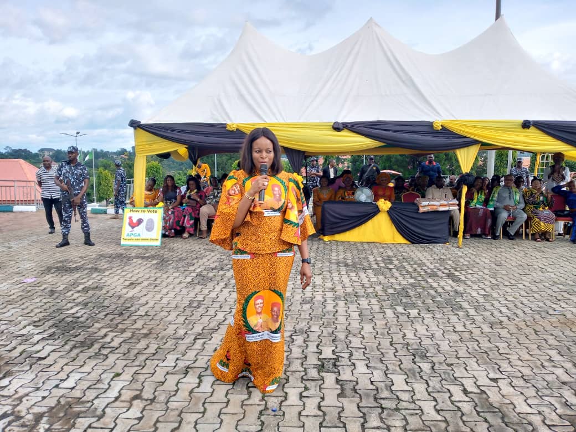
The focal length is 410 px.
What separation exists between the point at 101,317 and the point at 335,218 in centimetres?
528

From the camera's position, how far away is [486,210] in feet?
29.6

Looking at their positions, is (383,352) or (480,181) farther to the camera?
(480,181)

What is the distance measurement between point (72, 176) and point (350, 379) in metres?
6.56

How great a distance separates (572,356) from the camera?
10.8ft

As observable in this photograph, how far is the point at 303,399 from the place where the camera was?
8.67 ft

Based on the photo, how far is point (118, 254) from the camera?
7168 millimetres

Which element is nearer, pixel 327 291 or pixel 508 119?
pixel 327 291

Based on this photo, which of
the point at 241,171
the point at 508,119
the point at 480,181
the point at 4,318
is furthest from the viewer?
the point at 480,181

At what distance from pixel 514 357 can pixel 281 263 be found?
213cm

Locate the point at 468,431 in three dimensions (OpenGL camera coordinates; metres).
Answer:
(1.02, -1.22, -2.33)

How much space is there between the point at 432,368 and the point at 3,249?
778cm

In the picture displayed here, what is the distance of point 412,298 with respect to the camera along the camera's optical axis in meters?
4.82

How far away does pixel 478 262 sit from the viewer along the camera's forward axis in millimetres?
6789

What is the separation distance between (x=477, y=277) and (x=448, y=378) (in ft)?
10.7

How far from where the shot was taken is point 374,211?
328 inches

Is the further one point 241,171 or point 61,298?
point 61,298

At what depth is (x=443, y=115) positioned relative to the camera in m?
7.82

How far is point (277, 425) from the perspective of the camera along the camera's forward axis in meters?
2.36

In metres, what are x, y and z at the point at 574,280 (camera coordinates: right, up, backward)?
(3.96, -0.89, -5.67)

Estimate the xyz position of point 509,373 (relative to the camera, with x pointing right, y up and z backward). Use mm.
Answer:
(1621, -1154, -3006)

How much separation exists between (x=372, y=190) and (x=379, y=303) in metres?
4.70

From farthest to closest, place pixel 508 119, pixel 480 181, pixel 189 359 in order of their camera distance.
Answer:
1. pixel 480 181
2. pixel 508 119
3. pixel 189 359
